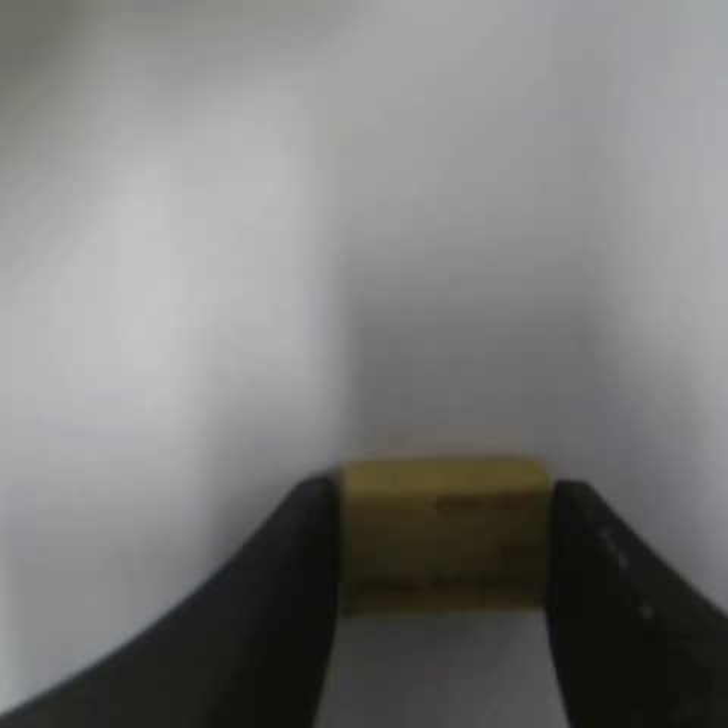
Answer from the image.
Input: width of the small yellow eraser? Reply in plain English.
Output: I'd estimate 3.1 centimeters.
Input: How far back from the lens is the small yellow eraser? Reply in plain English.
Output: The small yellow eraser sits about 11.3 centimeters away.
